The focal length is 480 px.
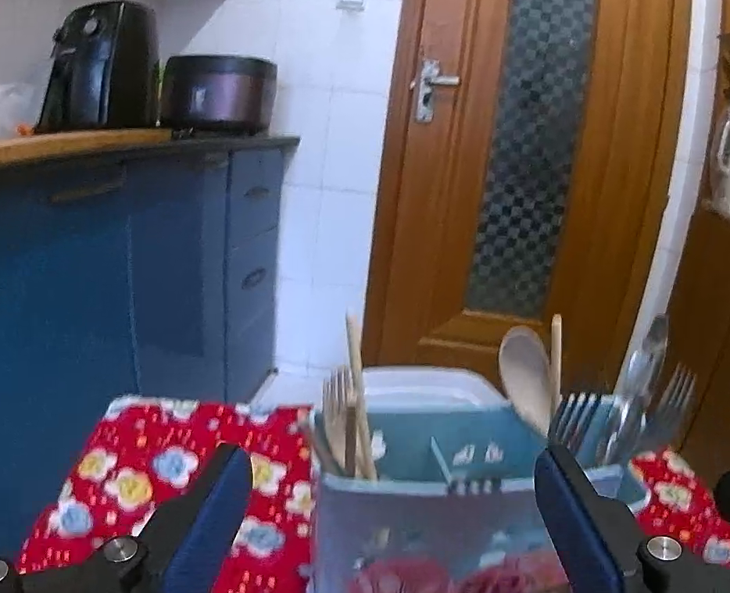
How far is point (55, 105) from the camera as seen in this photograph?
2.474 ft

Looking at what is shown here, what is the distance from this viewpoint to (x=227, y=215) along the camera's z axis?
1.086 m

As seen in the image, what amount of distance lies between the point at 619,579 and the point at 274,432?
0.388 meters

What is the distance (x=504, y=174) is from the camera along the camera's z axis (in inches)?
52.43

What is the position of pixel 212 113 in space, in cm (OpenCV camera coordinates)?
(-38.2, -45.7, 110.4)

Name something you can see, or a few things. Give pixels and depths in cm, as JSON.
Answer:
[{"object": "wooden door", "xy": [533, 101], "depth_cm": 125.0}, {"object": "air fryer", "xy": [103, 66], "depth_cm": 76.1}, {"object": "light blue utensil holder", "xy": [447, 562], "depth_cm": 20.1}, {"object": "cooker", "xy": [220, 94], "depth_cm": 109.2}, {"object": "wooden spoon", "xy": [527, 379], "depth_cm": 24.3}]

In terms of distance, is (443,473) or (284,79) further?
(284,79)

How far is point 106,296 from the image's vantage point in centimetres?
67.8

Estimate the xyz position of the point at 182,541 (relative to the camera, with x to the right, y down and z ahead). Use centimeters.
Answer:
(-3.3, 4.3, 7.4)

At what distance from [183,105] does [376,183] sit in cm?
60.7

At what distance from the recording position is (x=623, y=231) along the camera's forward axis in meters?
1.311

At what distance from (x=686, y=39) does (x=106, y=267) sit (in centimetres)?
161.2

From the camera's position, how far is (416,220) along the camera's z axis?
55.32 inches

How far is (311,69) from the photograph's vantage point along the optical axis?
1333 millimetres

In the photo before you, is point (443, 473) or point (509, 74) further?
point (509, 74)

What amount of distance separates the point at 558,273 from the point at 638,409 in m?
1.221

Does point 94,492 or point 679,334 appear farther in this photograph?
point 679,334

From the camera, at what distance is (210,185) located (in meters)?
0.973
